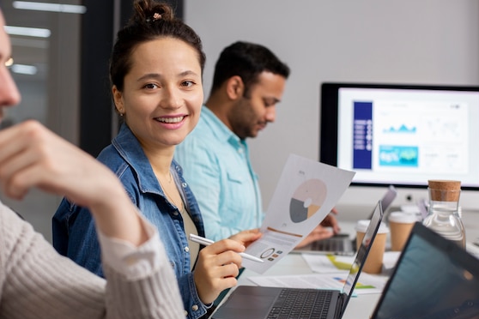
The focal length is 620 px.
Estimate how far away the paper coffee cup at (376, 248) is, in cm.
173.7
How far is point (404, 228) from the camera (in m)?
1.994
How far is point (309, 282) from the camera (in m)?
1.604
